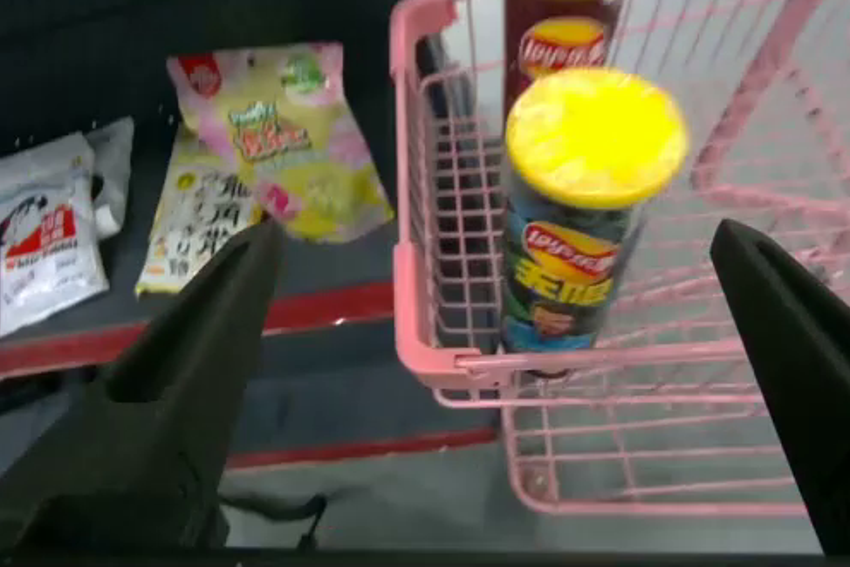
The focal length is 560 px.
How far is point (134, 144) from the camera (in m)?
0.749
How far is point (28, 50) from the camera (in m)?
0.656
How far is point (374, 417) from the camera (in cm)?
92.0
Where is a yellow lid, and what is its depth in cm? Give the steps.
Pixel: (595, 127)
Opposite edges: (506, 137), (686, 137)
Span in the image = 686 − 506 = 180 px
True span ≈ 6.4 cm
Depth = focal length × true span / span in the image = 560 × 6.4 / 180 = 19.9 cm
